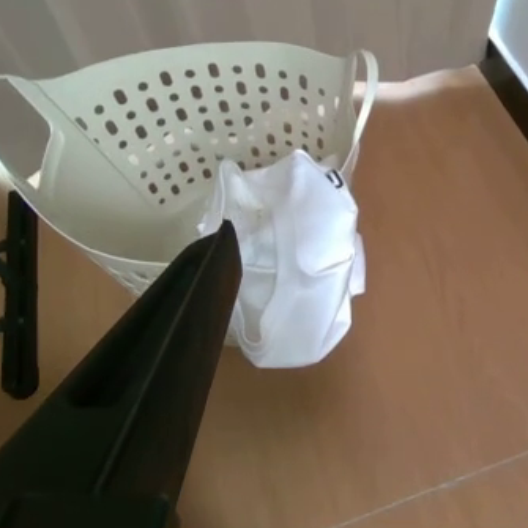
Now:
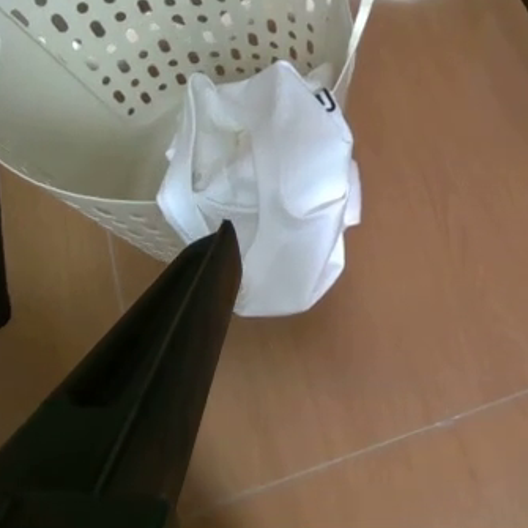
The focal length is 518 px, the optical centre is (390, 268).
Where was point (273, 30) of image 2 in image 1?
[288, 131]
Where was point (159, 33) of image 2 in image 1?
[192, 136]
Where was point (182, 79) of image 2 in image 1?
[207, 173]
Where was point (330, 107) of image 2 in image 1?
[338, 185]
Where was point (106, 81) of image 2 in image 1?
[143, 175]
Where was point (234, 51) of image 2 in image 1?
[254, 149]
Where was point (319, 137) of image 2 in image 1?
[328, 208]
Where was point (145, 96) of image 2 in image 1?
[175, 188]
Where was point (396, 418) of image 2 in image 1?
[401, 480]
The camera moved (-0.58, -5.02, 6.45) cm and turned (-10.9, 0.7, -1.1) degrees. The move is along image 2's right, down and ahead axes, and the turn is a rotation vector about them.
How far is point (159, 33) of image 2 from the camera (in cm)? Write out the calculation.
Same point in image 1: (192, 136)
Lens distortion: small
Without the rotation = (192, 136) rotated by (10.9, -0.7, 1.1) degrees = (174, 19)
Shift in x = 174 − 159 = 15 px
Pixels from centre = 174 − 390 = -216 px
Depth = (focal length × move right − pixels from centre × move ahead) / shift = (518 × (-0.58) − (-216) × 6.45) / 15 = (-300.44 − (-1393.2)) / 15 = 1092.76 / 15 = 72.9 cm
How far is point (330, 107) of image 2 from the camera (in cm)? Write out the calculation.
Same point in image 1: (338, 185)
Lens distortion: small
Without the rotation = (338, 185) rotated by (10.9, -0.7, 1.1) degrees = (331, 78)
Shift in y = 78 − 107 = -29 px
Pixels from centre = 78 − 268 = -190 px
Depth = (focal length × move down − pixels from centre × move ahead) / shift = (518 × (-5.02) − (-190) × 6.45) / (-29) = (-2600.36 − (-1225.5)) / (-29) = -1374.86 / (-29) = 47.4 cm
